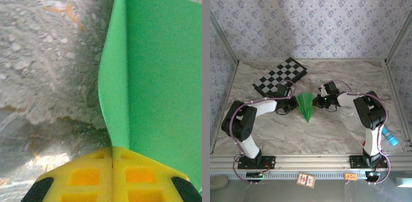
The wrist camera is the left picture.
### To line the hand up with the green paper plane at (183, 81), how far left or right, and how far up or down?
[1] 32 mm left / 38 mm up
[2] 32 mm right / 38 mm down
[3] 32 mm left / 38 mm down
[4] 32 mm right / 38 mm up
4

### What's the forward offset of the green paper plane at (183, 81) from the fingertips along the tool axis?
8 mm.

